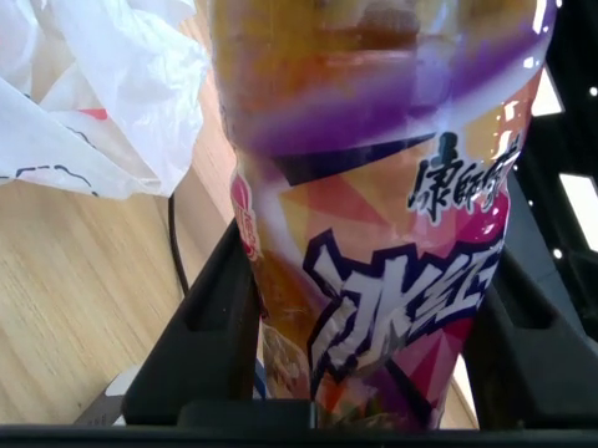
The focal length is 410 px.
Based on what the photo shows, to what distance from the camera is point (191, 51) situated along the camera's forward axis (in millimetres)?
246

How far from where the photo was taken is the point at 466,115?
0.058m

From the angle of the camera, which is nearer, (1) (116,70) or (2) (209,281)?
(2) (209,281)

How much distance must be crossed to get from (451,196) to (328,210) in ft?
0.066

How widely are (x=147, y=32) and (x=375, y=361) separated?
217 mm

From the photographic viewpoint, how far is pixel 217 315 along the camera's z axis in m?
0.086

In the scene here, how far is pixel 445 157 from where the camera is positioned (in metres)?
0.060

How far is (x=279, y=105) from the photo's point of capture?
6.0 cm

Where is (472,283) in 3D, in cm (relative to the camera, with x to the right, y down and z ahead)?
(3.3, 1.1, 7.5)

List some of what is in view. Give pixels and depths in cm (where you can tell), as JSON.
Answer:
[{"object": "bag", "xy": [46, 106]}, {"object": "bottle", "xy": [378, 237], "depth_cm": 6.6}]

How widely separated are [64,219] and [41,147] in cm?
7.9

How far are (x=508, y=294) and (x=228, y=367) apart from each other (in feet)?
0.202

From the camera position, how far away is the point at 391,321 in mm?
75

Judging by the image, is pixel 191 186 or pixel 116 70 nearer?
pixel 116 70

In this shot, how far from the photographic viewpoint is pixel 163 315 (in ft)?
0.904

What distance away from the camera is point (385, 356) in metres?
0.080

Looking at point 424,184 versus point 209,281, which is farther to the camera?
point 209,281

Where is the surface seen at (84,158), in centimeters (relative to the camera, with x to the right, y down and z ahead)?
(-9.1, -2.8, 17.8)
